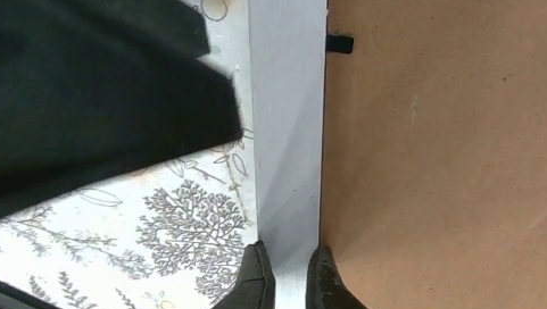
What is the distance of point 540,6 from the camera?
157 millimetres

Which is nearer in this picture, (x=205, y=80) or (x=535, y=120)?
(x=205, y=80)

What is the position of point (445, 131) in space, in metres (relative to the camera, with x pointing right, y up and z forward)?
(0.064, 0.008, 0.180)

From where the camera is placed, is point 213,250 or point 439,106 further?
point 213,250

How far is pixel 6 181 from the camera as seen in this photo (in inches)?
3.03

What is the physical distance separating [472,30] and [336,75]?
0.048 meters

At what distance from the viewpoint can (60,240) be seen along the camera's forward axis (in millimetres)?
242

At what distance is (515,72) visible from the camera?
167 millimetres

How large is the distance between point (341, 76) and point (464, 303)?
0.119 metres

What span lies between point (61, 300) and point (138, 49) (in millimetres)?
227

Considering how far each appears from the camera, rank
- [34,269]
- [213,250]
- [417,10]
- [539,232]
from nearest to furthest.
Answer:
[417,10] → [539,232] → [213,250] → [34,269]

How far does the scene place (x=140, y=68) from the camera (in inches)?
3.10

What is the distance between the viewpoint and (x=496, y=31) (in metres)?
0.163

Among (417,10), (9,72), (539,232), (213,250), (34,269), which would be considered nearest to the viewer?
(9,72)

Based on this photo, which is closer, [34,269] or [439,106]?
[439,106]

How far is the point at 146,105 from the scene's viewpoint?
0.081 metres

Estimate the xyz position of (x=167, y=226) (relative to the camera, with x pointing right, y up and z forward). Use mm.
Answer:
(-48, -33, 226)

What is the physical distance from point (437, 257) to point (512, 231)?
3.2 centimetres

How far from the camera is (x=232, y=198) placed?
0.698 ft

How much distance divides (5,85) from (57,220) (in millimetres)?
180

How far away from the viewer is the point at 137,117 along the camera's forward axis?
0.081 meters

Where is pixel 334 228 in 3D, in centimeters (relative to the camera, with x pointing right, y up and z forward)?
(2.6, -3.2, 20.7)
